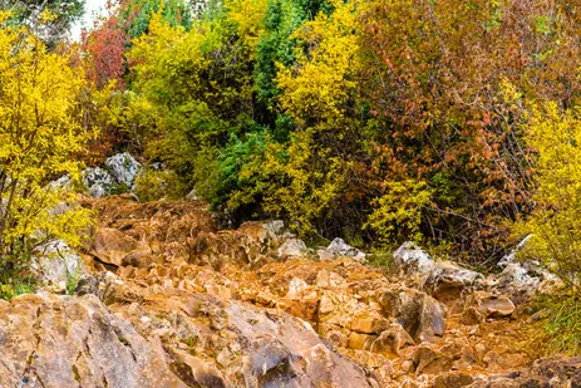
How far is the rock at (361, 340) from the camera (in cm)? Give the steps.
Edges: (349, 334), (376, 338)
Actual size: about 34.4 cm
Size in the image = sqrt((376 - 349)^2 + (338 - 334)^2) = 27 px
Focal length: about 690 px
Depth = focal length * actual size / size in the image = 690 * 34.4 / 27 = 879.1 cm
